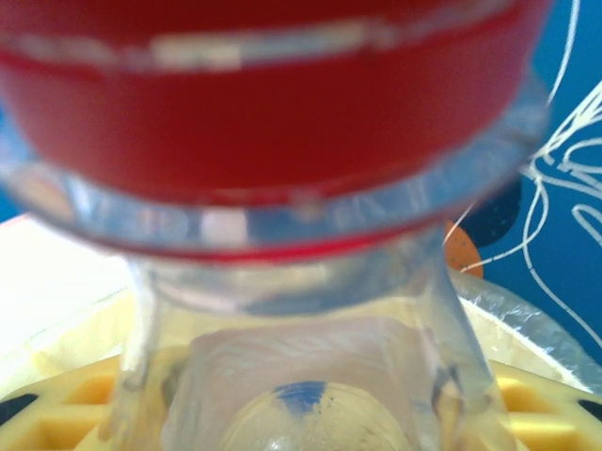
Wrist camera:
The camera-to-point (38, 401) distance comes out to 6.2 centimetres.
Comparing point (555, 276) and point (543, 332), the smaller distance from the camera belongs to point (543, 332).
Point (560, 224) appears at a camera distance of 16.5 centimetres.
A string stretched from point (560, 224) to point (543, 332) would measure 5.0 centimetres.
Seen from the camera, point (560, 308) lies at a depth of 18.5 centimetres.
